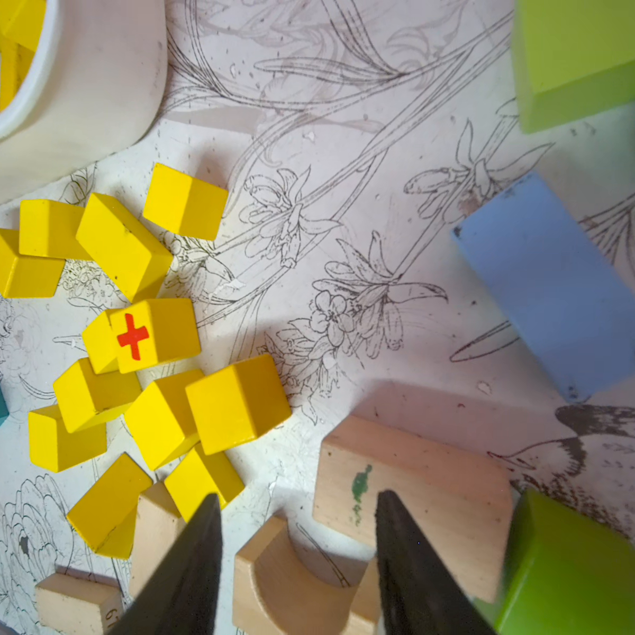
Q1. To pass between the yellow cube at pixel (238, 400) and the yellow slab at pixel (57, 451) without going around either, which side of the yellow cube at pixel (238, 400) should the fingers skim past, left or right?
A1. left

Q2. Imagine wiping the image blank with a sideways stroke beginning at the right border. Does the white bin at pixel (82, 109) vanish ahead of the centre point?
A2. no

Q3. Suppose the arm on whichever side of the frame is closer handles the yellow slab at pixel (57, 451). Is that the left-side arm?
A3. yes

